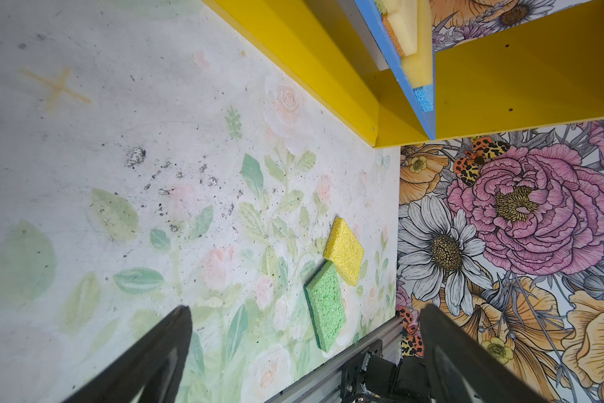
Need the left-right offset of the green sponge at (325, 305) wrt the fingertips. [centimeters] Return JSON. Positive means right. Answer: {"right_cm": 3.2}
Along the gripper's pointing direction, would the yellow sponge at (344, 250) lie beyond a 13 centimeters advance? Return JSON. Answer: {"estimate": true}
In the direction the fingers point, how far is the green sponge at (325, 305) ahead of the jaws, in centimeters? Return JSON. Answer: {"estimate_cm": 19.5}
